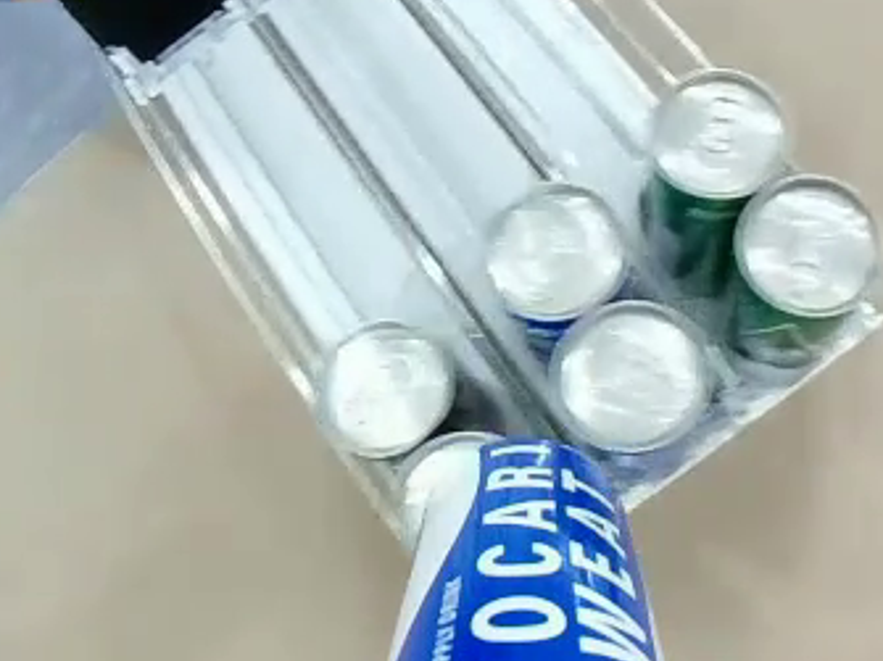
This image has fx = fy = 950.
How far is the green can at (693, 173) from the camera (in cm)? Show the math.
Physical size: about 3.8 cm
Endpoints: (651, 155), (750, 199)
Size in pixels = sqrt((750 - 651)^2 + (199 - 155)^2) = 108 px
Distance = focal length * physical size / size in pixels = 950 * 3.8 / 108 = 33.4 cm
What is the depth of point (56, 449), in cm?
49.8
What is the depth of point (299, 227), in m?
0.488
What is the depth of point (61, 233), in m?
0.515
